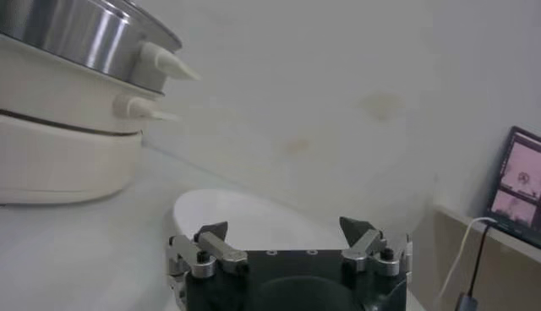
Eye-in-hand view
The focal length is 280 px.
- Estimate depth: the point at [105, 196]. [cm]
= 36.3
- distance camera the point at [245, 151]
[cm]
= 70.2
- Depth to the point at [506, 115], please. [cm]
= 69.5
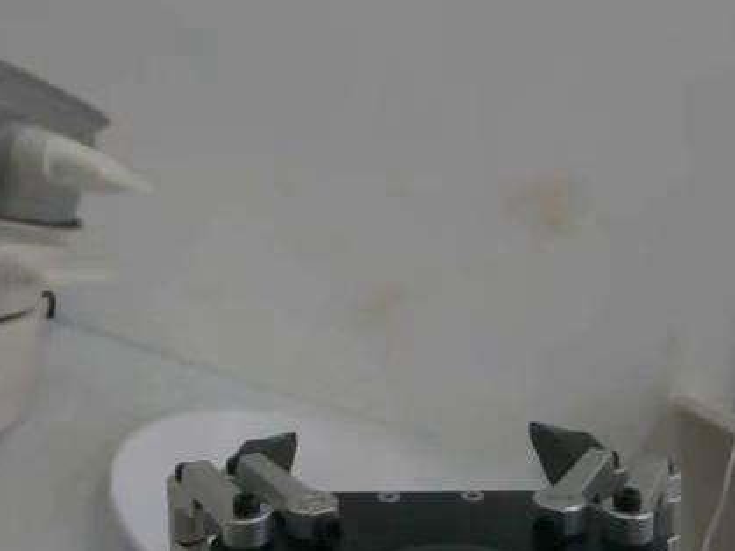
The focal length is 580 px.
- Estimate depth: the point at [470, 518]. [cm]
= 15.0
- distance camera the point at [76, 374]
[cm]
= 54.9
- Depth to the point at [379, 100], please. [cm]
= 69.0
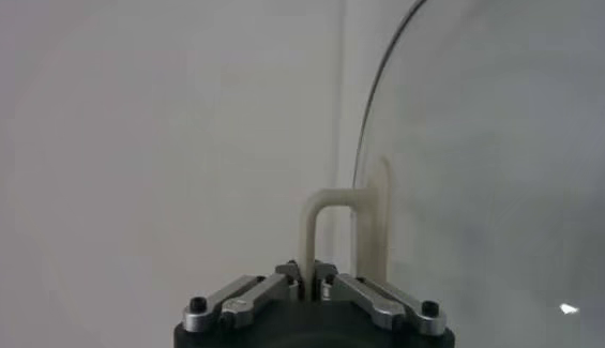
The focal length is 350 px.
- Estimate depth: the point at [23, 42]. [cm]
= 50.6
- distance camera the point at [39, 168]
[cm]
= 51.8
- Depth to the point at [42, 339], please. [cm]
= 53.2
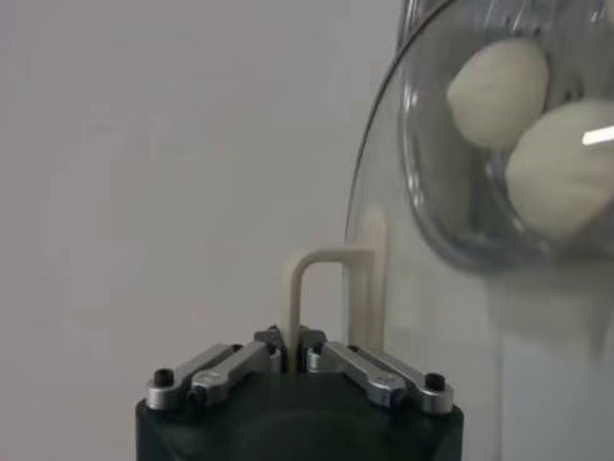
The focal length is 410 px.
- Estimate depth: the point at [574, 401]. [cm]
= 45.1
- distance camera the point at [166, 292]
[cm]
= 55.5
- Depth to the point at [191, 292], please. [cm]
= 55.8
